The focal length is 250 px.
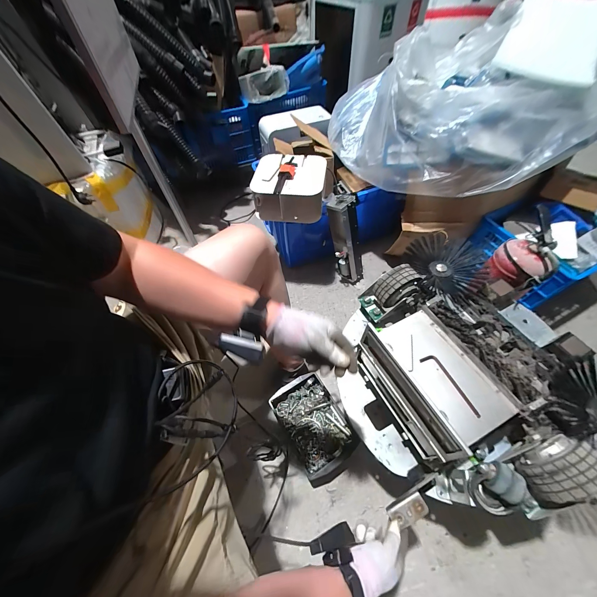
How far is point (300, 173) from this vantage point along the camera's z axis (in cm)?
86.8

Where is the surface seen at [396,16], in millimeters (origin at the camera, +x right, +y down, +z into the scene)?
(504, -1442, 1288)

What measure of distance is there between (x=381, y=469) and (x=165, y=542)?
0.62m

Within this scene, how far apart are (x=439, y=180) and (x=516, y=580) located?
1070 millimetres

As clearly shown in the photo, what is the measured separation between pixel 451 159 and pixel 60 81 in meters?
1.30

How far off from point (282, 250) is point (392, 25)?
1318 millimetres

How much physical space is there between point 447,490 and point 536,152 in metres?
0.96

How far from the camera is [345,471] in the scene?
0.73 meters

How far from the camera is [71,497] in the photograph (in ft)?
0.68

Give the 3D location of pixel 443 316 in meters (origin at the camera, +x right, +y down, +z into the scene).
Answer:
(0.356, 0.044, 0.619)

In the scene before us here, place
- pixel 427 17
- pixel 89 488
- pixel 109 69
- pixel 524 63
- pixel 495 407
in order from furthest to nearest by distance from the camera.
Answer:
1. pixel 427 17
2. pixel 524 63
3. pixel 109 69
4. pixel 495 407
5. pixel 89 488

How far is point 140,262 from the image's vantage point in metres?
0.35

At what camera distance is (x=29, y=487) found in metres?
0.18

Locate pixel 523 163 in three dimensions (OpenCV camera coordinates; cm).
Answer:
(68.2, -41.0, 76.5)

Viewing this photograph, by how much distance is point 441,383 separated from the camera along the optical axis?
532mm

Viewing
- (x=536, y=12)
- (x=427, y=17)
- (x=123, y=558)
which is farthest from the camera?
(x=427, y=17)

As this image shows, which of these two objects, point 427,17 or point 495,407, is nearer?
point 495,407

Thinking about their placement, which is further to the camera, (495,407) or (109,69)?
(109,69)

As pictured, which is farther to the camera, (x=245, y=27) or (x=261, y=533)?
(x=245, y=27)

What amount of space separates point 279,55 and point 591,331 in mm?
1861

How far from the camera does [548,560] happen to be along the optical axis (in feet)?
1.99

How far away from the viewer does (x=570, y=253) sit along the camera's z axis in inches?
33.55

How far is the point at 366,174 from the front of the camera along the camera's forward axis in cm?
96.2
